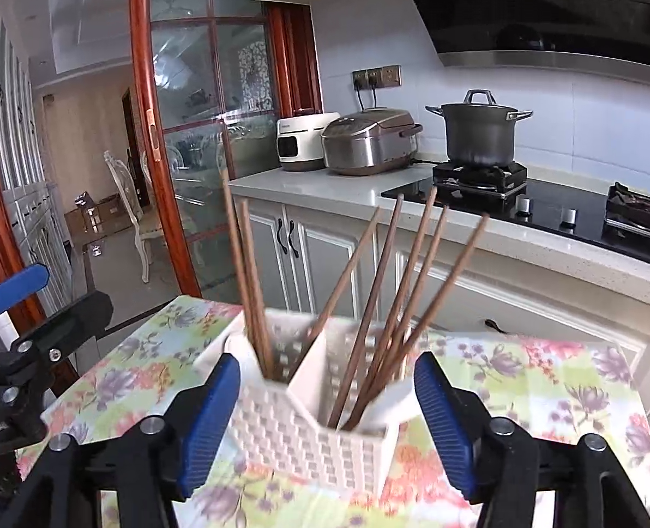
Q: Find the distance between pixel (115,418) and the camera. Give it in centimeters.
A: About 35.5 centimeters.
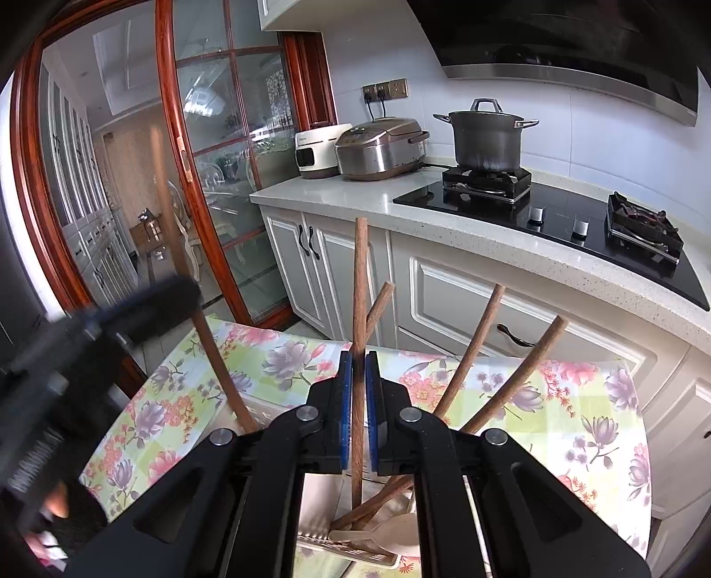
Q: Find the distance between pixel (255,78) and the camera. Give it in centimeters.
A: About 101.4 centimeters.
